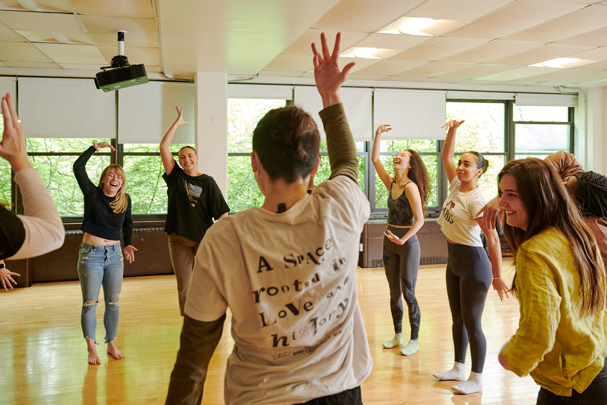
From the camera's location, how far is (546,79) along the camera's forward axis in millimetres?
7090

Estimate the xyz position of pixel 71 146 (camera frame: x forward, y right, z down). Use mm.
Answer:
(6184, -3260, -794)

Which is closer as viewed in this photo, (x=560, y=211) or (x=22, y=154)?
(x=22, y=154)

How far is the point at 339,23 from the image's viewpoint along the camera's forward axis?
4.19 meters

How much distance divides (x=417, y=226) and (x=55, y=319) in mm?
3566

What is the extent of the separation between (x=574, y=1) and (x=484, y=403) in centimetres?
322

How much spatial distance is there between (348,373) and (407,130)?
662 cm

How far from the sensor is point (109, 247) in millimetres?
3186

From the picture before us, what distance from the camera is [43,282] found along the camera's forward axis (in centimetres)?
584

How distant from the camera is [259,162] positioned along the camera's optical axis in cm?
100

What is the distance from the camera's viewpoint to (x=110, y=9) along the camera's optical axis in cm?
377

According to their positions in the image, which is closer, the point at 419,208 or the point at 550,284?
the point at 550,284

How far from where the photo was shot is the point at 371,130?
7.12 meters

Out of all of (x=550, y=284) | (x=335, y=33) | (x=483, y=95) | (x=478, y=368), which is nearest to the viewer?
(x=550, y=284)

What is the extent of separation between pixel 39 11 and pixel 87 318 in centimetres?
267

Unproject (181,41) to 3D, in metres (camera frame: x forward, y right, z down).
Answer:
(4.43, -1.24, -1.62)

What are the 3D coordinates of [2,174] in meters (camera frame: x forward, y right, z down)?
(6.07, -4.15, -0.38)

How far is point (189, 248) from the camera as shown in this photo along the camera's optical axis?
364 cm

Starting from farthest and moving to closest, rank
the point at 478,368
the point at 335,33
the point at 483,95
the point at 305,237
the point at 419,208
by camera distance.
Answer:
the point at 483,95 → the point at 335,33 → the point at 419,208 → the point at 478,368 → the point at 305,237

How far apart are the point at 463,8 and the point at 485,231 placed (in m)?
2.29

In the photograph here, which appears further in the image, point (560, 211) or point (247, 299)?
point (560, 211)

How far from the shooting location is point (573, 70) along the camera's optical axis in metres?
6.42

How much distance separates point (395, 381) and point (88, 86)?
219 inches
